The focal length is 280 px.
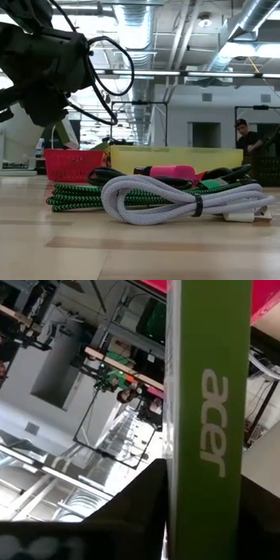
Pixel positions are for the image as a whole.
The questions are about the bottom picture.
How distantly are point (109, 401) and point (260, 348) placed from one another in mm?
3329

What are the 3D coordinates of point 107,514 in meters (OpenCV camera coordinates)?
(-0.007, 0.021, 0.063)

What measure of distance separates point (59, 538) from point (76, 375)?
13.523 ft

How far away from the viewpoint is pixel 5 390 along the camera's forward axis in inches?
150.82

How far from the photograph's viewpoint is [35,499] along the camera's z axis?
351.2cm

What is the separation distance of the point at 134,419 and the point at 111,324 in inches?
48.77

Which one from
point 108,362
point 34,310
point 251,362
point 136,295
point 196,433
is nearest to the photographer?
point 196,433

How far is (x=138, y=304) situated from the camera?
9.780 feet

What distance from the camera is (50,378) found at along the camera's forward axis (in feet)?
13.098

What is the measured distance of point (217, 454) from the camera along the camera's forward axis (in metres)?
0.062

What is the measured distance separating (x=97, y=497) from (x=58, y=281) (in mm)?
2742

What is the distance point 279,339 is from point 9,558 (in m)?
0.337

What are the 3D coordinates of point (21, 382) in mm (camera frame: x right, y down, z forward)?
(-1568, -500, 3846)

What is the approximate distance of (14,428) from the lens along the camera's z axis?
3865 mm

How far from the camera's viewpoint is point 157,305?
2.561 m

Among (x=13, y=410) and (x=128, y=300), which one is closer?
(x=128, y=300)

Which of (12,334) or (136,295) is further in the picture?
(12,334)

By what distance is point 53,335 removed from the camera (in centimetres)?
399.8

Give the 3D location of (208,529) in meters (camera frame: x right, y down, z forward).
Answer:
(0.016, 0.026, 0.064)

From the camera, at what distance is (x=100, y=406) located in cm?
362.1

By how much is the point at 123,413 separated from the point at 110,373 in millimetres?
630

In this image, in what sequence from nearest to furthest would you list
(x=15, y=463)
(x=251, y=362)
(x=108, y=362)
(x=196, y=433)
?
1. (x=196, y=433)
2. (x=251, y=362)
3. (x=108, y=362)
4. (x=15, y=463)

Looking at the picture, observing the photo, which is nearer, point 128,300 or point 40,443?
point 128,300
